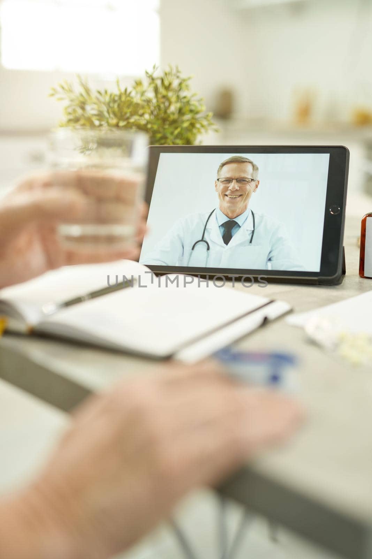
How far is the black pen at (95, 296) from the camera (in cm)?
63.7
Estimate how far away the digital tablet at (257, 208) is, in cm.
81.4
